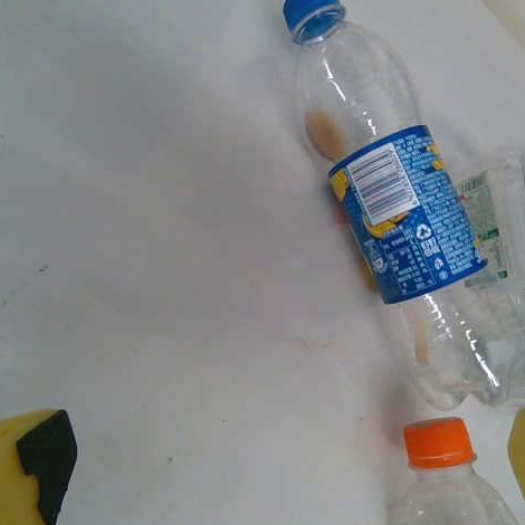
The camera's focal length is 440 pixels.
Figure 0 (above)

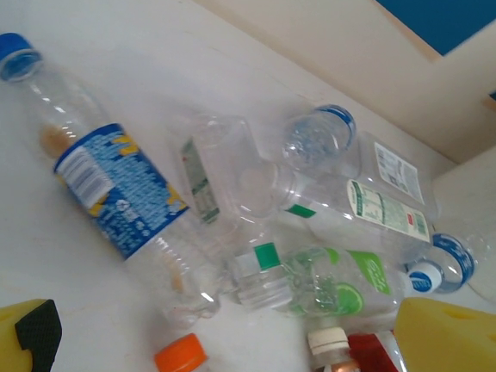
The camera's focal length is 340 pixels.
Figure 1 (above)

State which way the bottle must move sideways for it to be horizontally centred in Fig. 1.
right
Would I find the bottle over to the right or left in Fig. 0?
right
